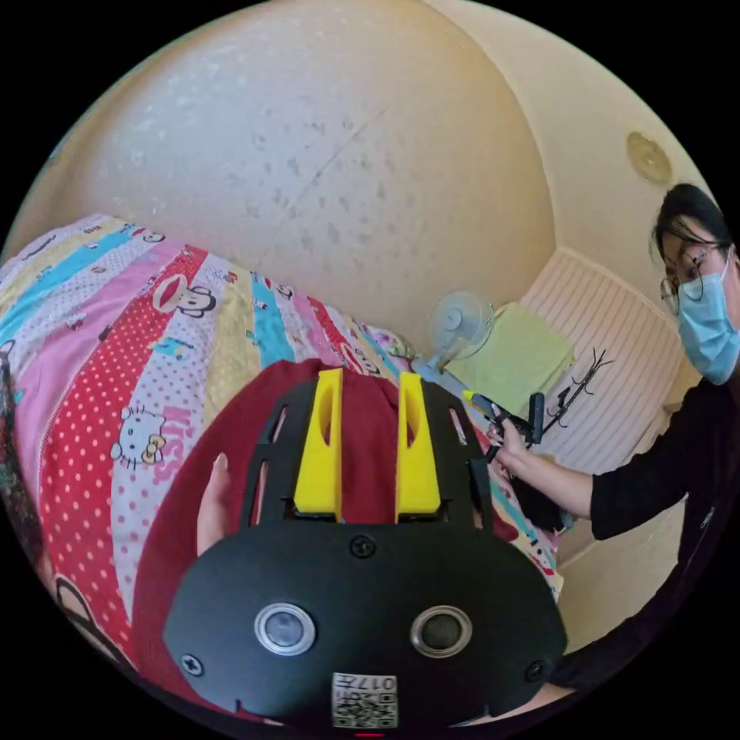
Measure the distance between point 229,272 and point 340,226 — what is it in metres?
0.598

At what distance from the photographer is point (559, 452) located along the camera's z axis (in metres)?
1.704

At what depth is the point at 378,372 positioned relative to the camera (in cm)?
92.4

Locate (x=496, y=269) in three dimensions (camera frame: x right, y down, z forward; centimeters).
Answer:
(114.9, -101.1, 168.8)

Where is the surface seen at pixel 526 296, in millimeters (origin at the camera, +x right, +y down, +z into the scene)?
(1940, -1027, 2219)

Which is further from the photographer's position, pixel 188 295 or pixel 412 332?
pixel 412 332

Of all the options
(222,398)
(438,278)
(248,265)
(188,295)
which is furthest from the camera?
(438,278)

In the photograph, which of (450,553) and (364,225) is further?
(364,225)

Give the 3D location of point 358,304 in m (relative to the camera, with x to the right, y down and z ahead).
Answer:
(-0.090, -0.463, 1.315)

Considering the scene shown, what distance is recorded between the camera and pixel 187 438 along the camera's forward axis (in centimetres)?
21.6

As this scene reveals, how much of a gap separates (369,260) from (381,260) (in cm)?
8.4

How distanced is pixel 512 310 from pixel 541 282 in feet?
2.448

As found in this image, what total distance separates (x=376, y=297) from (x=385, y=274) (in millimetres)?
159

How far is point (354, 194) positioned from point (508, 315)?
6.598 ft

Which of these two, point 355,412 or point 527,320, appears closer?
point 355,412

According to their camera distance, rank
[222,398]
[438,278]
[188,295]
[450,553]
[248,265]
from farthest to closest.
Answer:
[438,278] > [248,265] > [188,295] > [222,398] > [450,553]

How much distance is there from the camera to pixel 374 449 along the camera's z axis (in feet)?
1.424

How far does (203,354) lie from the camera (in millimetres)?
349

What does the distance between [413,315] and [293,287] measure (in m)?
0.913

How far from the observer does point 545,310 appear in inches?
81.26

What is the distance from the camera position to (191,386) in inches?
10.97

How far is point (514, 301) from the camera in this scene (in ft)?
7.191

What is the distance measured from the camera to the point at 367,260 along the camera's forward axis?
1.154m
